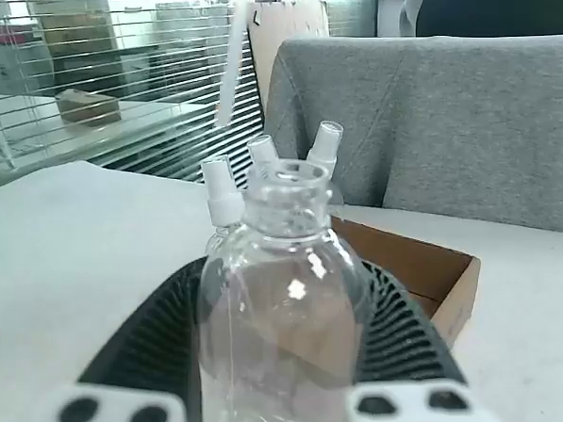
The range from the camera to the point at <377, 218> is 561 millimetres.
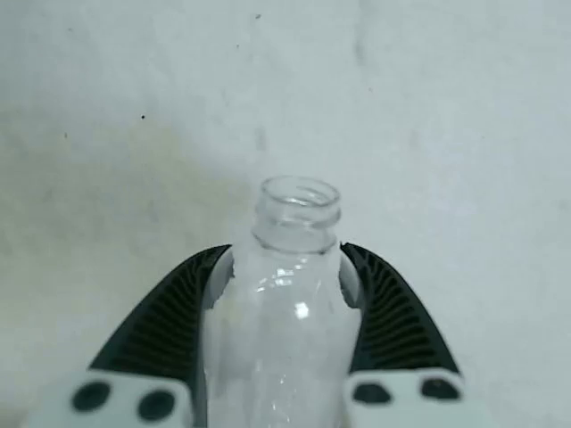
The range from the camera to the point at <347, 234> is 168 millimetres.
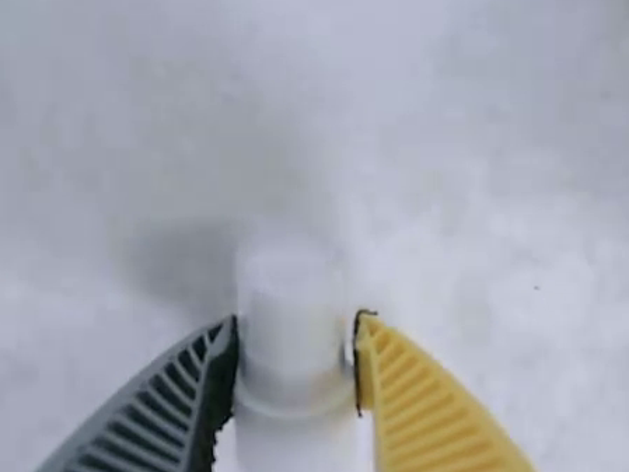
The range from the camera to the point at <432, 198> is 160 millimetres.
